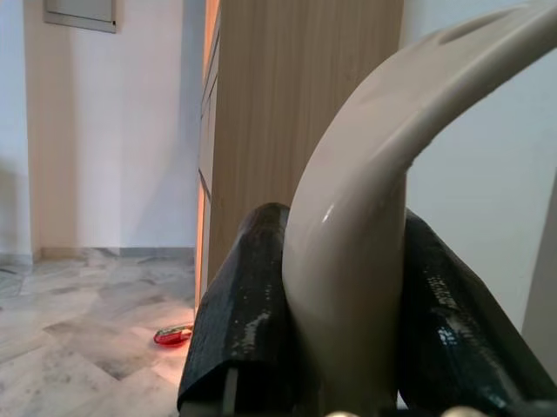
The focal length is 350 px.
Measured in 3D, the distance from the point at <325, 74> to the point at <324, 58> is 1.4 inches.
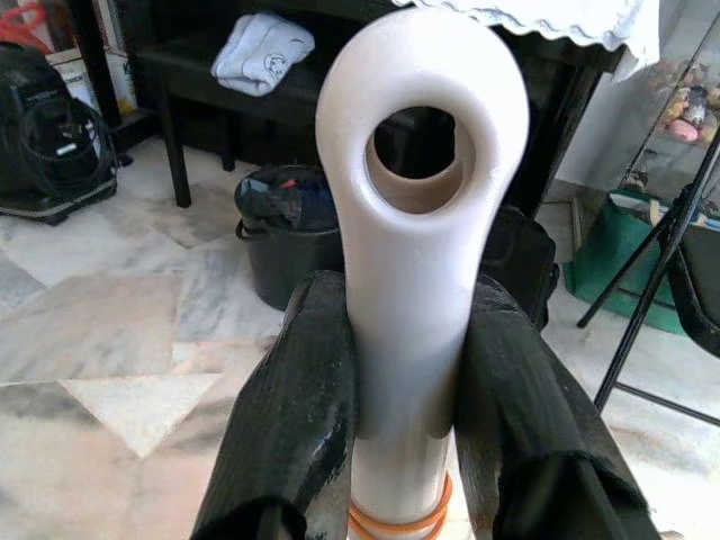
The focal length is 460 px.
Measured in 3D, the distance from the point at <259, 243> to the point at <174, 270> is 12.0 inches.
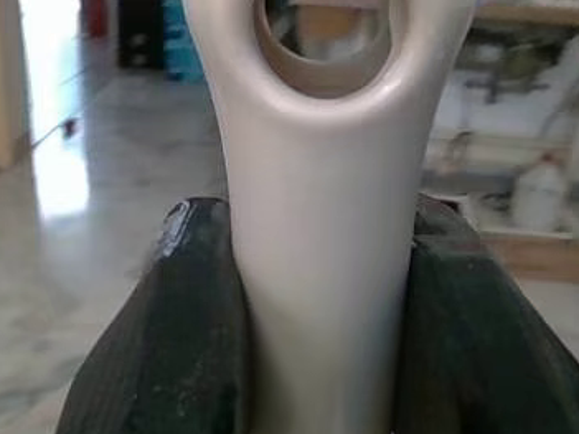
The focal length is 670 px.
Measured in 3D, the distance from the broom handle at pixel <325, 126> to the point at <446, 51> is 0.6 inches.
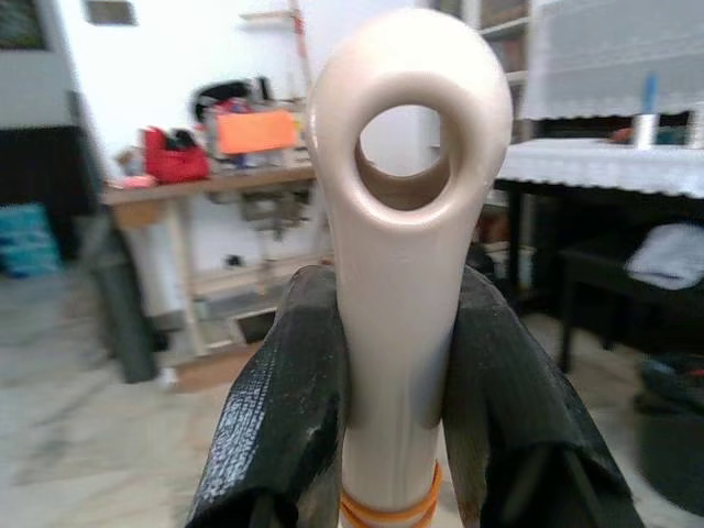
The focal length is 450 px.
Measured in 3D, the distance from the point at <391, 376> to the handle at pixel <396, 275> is 0.8 inches.
